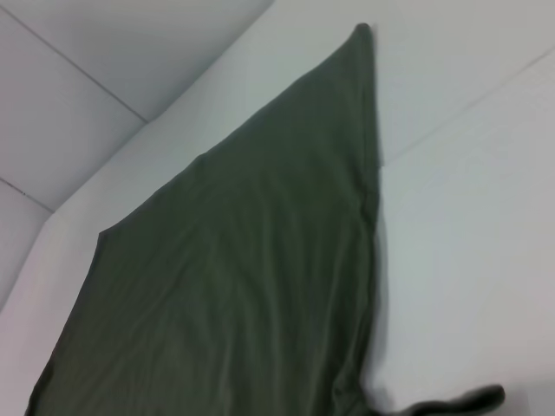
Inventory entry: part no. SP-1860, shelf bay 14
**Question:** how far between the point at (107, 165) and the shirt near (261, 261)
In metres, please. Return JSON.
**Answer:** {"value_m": 0.787}

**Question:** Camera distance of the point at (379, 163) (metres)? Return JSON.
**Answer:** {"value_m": 0.424}

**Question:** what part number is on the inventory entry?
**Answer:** The part number is SP-1860.

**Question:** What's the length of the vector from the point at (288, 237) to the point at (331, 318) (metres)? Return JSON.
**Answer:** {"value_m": 0.116}

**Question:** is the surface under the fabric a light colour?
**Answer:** Yes, it's white or very light grey.

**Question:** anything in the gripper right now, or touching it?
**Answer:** nothing that can be seen

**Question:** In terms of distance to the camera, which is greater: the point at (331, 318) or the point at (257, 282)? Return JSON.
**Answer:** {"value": "point at (257, 282)"}

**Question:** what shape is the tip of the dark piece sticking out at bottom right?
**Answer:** rounded, blunt end

